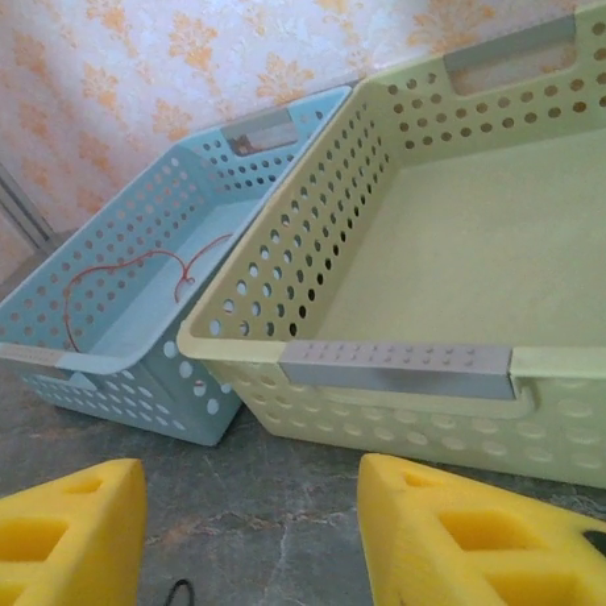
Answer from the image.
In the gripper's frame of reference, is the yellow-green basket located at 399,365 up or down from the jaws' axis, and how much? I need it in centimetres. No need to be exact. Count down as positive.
2
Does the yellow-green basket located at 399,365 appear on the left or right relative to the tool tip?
right
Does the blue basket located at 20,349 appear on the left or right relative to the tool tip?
left
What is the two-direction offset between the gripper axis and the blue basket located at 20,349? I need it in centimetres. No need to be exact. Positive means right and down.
(-14, 10)
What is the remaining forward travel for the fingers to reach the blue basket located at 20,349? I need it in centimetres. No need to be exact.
19
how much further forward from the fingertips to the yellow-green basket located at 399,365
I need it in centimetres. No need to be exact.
7
